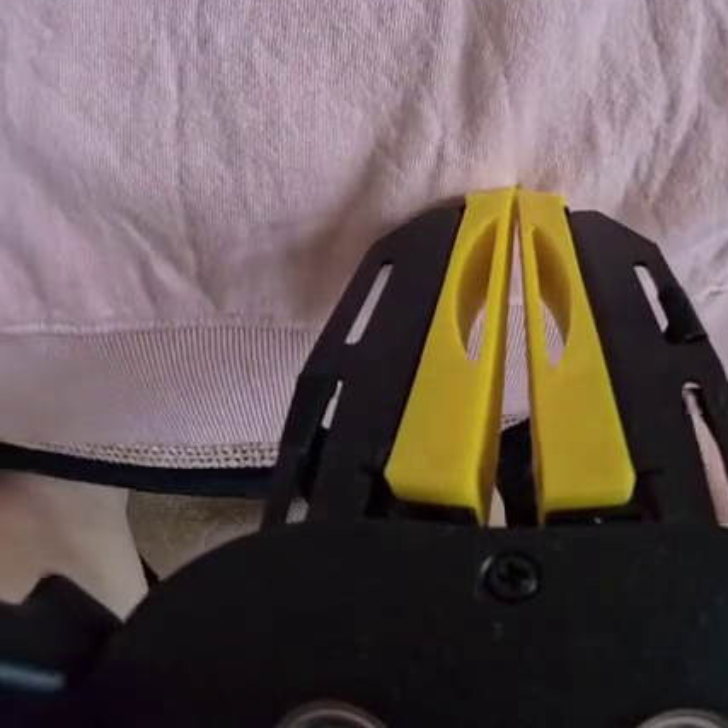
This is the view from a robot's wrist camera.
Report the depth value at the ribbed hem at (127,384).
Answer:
The camera is 173 mm from the ribbed hem at (127,384).
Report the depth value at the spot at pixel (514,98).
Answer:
The camera is 116 mm from the spot at pixel (514,98).
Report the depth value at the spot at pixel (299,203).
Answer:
The camera is 134 mm from the spot at pixel (299,203).
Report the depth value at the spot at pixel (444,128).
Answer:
The camera is 121 mm from the spot at pixel (444,128).
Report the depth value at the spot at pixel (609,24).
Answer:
The camera is 103 mm from the spot at pixel (609,24).
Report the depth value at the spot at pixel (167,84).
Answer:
The camera is 111 mm from the spot at pixel (167,84).
